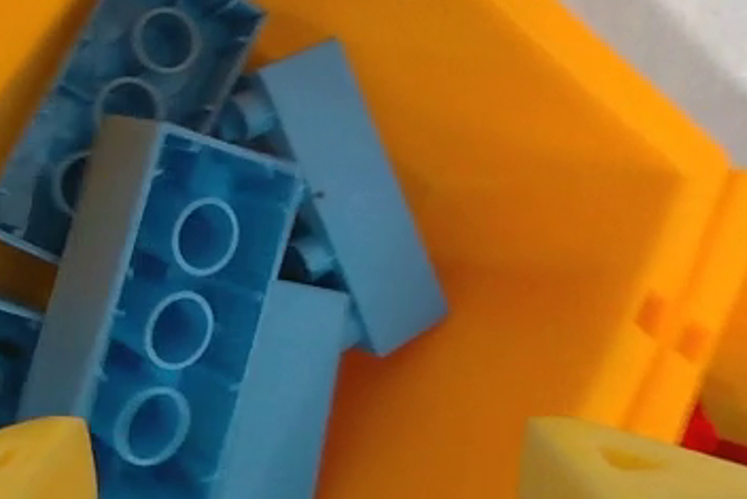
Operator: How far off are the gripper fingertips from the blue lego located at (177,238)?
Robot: 6 cm
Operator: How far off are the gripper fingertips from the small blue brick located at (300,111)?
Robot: 8 cm
